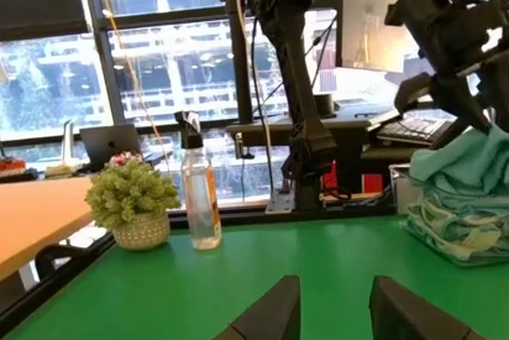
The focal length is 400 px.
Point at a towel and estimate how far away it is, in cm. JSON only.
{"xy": [483, 229], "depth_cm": 51.0}
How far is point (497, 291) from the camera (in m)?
0.464
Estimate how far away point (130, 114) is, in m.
3.498
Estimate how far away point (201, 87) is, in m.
3.462
